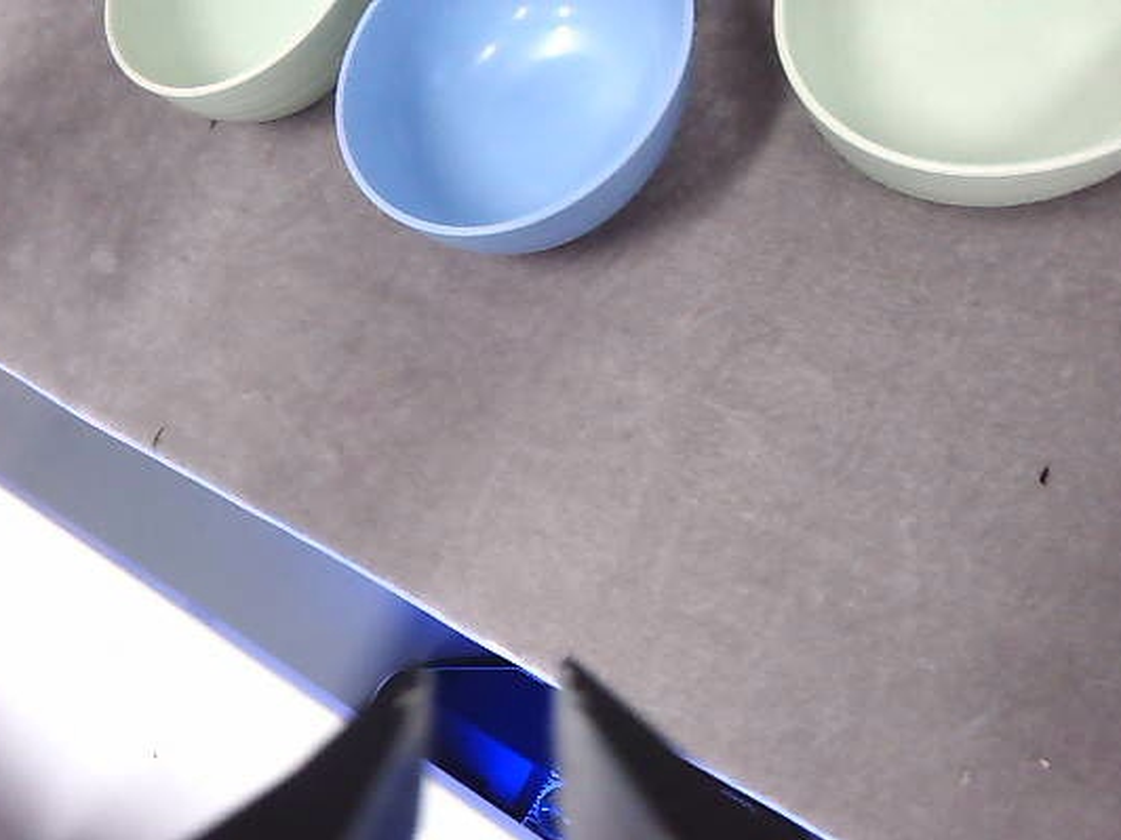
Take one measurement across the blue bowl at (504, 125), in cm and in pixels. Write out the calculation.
Real span ≈ 12.6 cm
Opposite edges: (338, 126), (675, 126)
Span in the image = 675 - 338 = 337 px
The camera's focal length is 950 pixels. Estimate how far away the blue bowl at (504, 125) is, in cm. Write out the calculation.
Depth = focal length * real span / span in the image = 950 * 12.6 / 337 = 35.5 cm
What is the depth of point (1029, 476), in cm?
29.3
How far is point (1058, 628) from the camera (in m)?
0.281
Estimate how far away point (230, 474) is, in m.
0.410
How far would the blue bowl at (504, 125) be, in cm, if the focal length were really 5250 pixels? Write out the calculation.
Depth = focal length * real span / span in the image = 5250 * 12.6 / 337 = 196.3 cm
